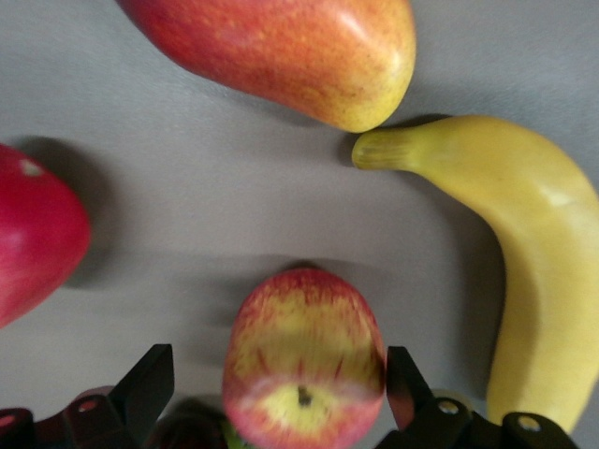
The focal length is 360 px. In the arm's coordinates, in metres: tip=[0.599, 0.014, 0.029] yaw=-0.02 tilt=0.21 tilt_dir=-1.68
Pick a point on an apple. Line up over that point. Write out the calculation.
Apple: pixel (304, 360)
Spot straight below the gripper: (279, 365)
Gap right in the picture ≈ 0.013 m
Gap up in the picture ≈ 0.023 m
Picture right, in the arm's axes = (cos(yaw), sin(yaw)) = (cos(-0.02), sin(-0.02)) = (1.000, -0.020)
Picture up, in the arm's axes = (-sin(yaw), cos(yaw)) = (0.020, 1.000)
Move = gap right * picture right + gap up * picture up = 0.013 * (1.000, -0.020) + 0.023 * (0.020, 1.000) = (0.013, 0.023) m
New position = tip + move = (0.599, 0.014) + (0.013, 0.023) = (0.612, 0.037) m
Distance to move = sqrt(0.013^2 + 0.023^2) = 0.026 m
Lined up to begin with (within 0.02 m)? 0.026 >= 0.02, so no
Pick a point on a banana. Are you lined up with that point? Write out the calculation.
Banana: pixel (538, 271)
Spot straight below the gripper: (279, 365)
Gap right in the picture ≈ 0.109 m
Gap up in the picture ≈ 0.045 m
Picture right, in the arm's axes = (cos(yaw), sin(yaw)) = (cos(-0.02), sin(-0.02)) = (1.000, -0.020)
Picture up, in the arm's axes = (-sin(yaw), cos(yaw)) = (0.020, 1.000)
Move = gap right * picture right + gap up * picture up = 0.109 * (1.000, -0.020) + 0.045 * (0.020, 1.000) = (0.110, 0.043) m
New position = tip + move = (0.599, 0.014) + (0.110, 0.043) = (0.709, 0.057) m
Distance to move = sqrt(0.110^2 + 0.043^2) = 0.118 m
Lined up (within 0.02 m)? 0.118 >= 0.02, so no
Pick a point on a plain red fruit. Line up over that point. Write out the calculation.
Plain red fruit: pixel (33, 243)
Spot straight below the gripper: (279, 365)
Gap right in the picture ≈ -0.086 m
Gap up in the picture ≈ 0.065 m
Picture right, in the arm's axes = (cos(yaw), sin(yaw)) = (cos(-0.02), sin(-0.02)) = (1.000, -0.020)
Picture up, in the arm's axes = (-sin(yaw), cos(yaw)) = (0.020, 1.000)
Move = gap right * picture right + gap up * picture up = -0.086 * (1.000, -0.020) + 0.065 * (0.020, 1.000) = (-0.085, 0.067) m
New position = tip + move = (0.599, 0.014) + (-0.085, 0.067) = (0.514, 0.081) m
Distance to move = sqrt((-0.085)^2 + 0.067^2) = 0.108 m
Lined up to begin with (within 0.02 m)? 0.108 >= 0.02, so no
